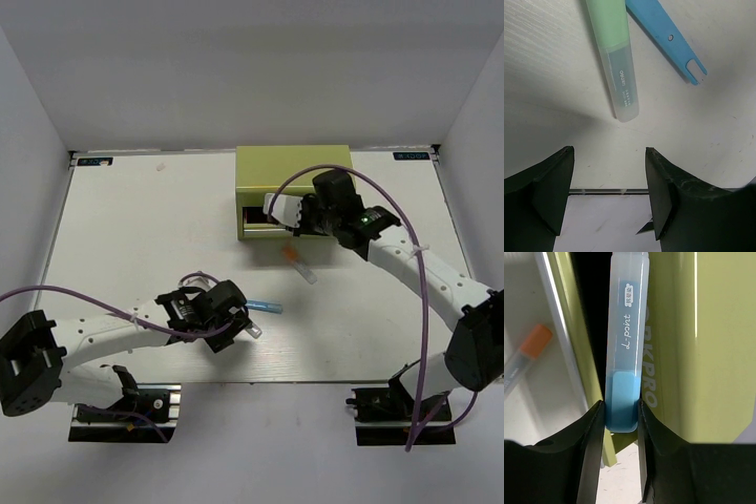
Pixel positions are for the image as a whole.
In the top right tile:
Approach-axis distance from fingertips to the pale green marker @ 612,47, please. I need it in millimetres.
Approx. 49mm
